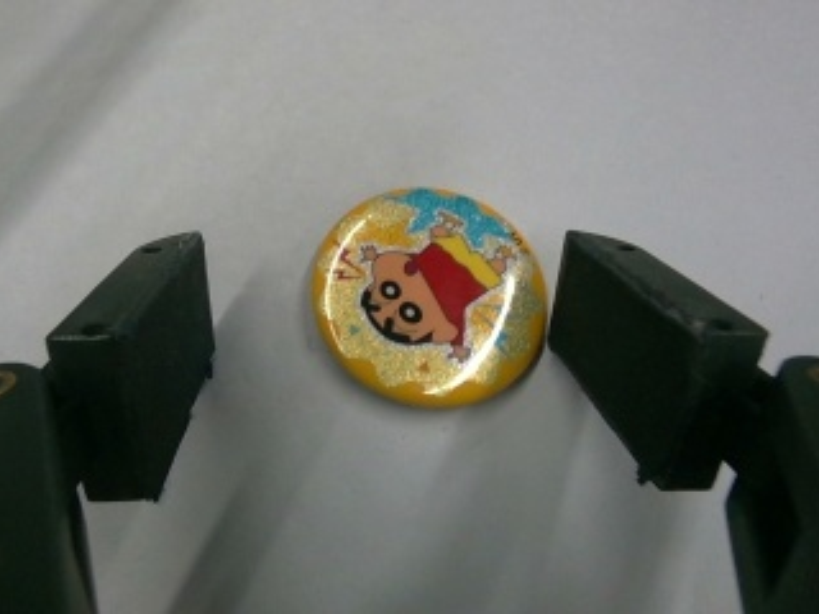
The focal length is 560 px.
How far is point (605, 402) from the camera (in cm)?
7.9
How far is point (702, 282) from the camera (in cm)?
10.9
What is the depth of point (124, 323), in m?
0.062
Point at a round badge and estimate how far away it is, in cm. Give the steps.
Location: (426, 277)
Edges: (313, 298), (543, 298)
Size in pixels = 543 - 313 = 230 px
Actual size ≈ 4.1 cm
Distance = focal length · actual size / size in pixels = 560 · 4.1 / 230 = 10.0 cm
